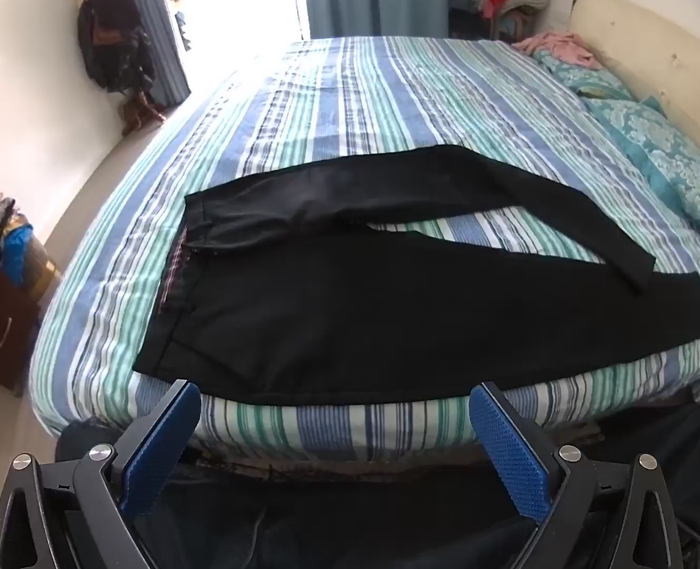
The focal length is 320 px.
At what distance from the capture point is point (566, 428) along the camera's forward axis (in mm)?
310

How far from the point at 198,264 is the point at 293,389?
0.227 m

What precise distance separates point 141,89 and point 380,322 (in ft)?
8.048

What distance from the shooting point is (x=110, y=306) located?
0.389 metres

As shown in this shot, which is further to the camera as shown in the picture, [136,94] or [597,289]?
[136,94]

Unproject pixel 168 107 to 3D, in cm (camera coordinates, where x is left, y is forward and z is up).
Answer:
(147.8, 207.6, 148.2)

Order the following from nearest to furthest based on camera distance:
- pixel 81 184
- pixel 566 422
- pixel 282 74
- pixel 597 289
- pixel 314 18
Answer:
pixel 566 422, pixel 597 289, pixel 282 74, pixel 81 184, pixel 314 18

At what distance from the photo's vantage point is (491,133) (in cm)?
65.1

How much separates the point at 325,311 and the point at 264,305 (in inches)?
2.78

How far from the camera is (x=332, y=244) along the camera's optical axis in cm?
40.6

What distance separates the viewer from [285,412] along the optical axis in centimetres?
29.5

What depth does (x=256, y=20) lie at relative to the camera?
2044 millimetres

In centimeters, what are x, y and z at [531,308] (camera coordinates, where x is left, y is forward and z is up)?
(-22.0, 34.6, -2.8)

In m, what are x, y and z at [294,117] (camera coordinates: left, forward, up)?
(0.129, 0.700, 0.404)

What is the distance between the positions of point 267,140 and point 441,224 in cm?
42.5

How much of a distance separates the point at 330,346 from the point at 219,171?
1.485 ft

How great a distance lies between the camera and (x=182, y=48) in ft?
6.373

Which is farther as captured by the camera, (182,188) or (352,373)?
(182,188)

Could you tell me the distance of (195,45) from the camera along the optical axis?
7.208ft

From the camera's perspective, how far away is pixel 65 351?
341 mm

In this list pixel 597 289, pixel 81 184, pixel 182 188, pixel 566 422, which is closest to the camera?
pixel 566 422

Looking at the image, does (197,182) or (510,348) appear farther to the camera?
(197,182)

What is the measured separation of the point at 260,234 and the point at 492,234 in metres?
0.326
